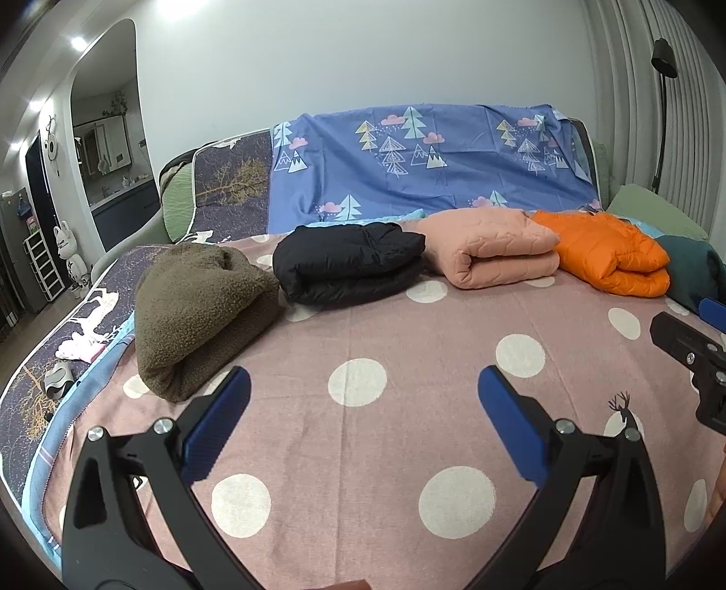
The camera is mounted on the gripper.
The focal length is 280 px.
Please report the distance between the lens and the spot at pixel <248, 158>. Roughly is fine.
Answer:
about 1090 millimetres
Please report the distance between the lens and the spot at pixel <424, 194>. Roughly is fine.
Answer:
about 1017 millimetres
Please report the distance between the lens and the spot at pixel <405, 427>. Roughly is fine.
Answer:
about 255 millimetres
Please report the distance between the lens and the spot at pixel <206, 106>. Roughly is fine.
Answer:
about 1082 millimetres
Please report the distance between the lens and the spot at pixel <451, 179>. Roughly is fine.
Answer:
about 1005 millimetres
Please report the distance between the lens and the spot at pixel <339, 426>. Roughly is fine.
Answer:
about 266 millimetres
